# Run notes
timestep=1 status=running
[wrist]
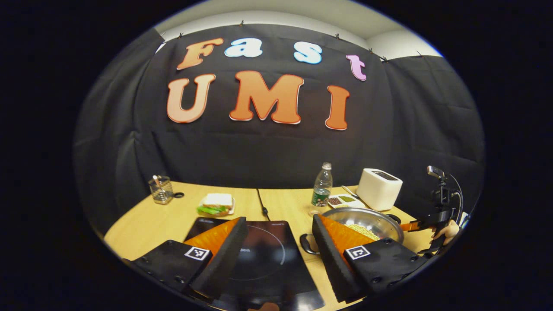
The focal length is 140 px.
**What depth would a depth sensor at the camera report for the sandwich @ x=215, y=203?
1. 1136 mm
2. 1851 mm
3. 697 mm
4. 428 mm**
4

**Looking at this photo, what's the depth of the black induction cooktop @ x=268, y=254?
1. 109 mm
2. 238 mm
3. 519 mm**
2

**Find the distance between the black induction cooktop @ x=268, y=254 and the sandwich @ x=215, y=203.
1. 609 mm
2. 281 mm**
2

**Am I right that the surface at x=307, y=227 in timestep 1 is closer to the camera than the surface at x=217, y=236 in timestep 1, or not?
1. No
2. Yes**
1

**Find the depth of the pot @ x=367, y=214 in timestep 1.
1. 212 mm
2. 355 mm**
2

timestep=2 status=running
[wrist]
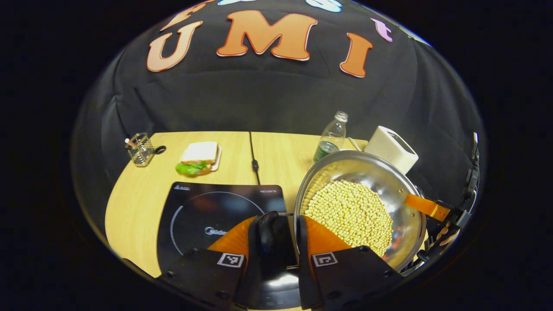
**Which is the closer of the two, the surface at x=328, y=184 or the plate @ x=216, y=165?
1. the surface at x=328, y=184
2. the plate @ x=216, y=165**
1

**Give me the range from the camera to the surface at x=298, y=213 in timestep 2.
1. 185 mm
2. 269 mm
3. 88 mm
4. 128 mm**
4

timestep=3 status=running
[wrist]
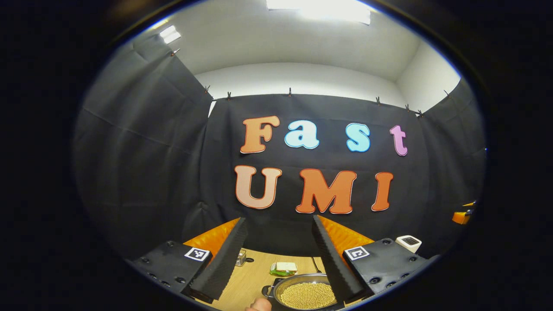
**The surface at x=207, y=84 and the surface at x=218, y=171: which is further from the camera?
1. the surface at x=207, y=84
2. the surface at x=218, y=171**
1

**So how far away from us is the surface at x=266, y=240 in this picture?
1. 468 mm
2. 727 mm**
2

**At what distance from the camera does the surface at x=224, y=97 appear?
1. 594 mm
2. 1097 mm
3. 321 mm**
2

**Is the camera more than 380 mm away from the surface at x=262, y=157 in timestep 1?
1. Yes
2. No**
1

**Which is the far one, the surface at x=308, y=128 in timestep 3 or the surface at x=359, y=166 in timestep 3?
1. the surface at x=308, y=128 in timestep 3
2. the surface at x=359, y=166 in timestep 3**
1

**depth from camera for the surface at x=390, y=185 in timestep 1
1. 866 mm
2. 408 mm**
2

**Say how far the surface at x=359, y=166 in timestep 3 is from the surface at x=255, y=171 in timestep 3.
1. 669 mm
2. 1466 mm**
1

